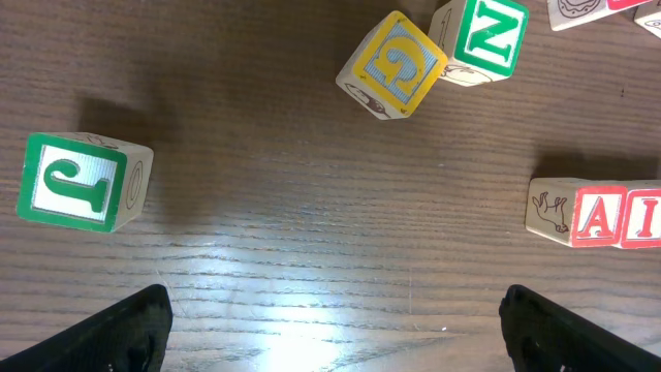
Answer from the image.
* **the cube at 86,168 up/down offset (gripper frame):** 28 mm up
* **the cube at 86,168 L-R distance from jaws:** 83 mm left
